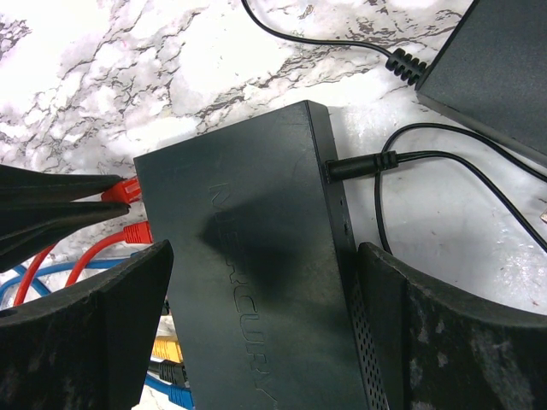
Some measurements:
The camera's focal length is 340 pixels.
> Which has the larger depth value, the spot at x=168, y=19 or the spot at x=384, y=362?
The spot at x=168, y=19, by depth.
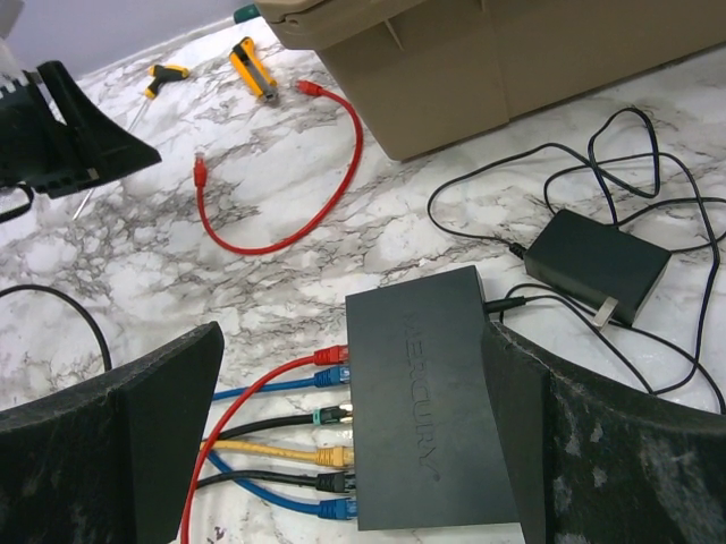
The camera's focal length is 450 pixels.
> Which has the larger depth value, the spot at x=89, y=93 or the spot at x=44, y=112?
The spot at x=89, y=93, by depth.
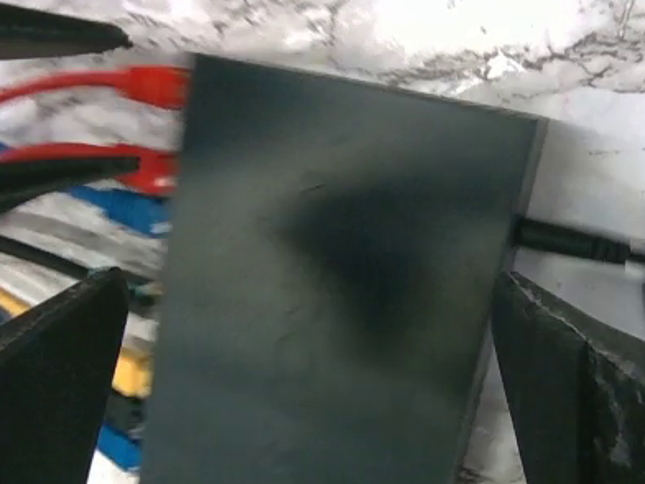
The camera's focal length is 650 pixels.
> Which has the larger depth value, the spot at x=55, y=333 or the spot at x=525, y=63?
The spot at x=525, y=63, by depth.
